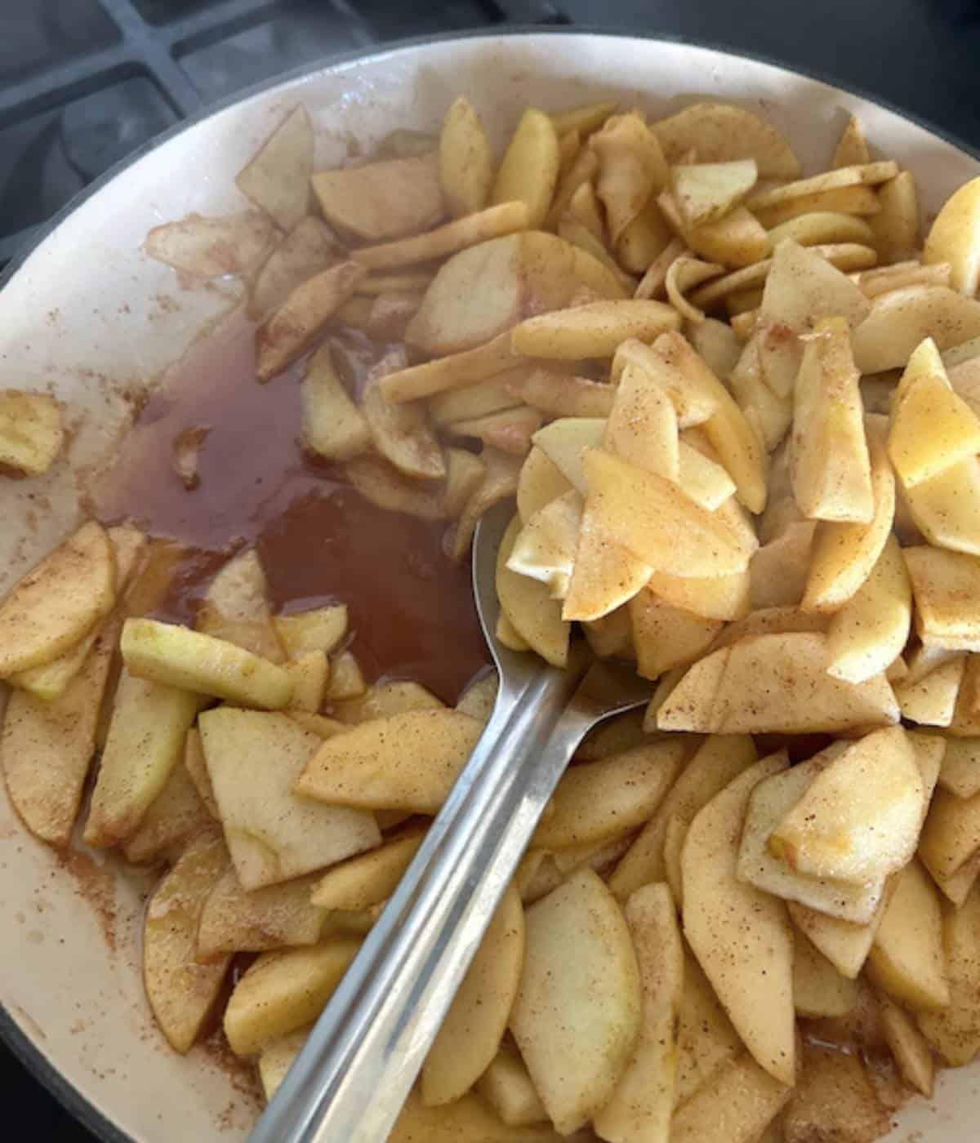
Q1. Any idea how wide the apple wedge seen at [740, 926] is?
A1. 0.022 m

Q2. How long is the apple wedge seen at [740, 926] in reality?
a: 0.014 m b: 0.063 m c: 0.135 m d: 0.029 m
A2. b

